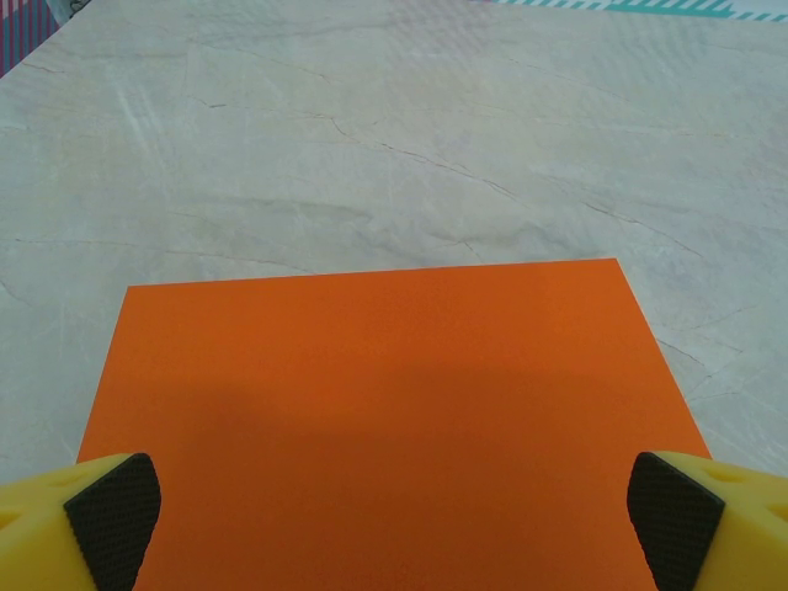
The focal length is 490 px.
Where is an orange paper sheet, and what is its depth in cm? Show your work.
Position in the image: (434, 430)
Opposite edges: (89, 425), (695, 425)
Span in the image = 695 − 89 = 606 px
Physical span ≈ 19.5 cm
Distance from the camera = focal length × physical span / span in the image = 490 × 19.5 / 606 = 15.8 cm
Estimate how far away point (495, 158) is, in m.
0.238
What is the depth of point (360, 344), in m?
0.173
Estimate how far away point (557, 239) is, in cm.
20.5
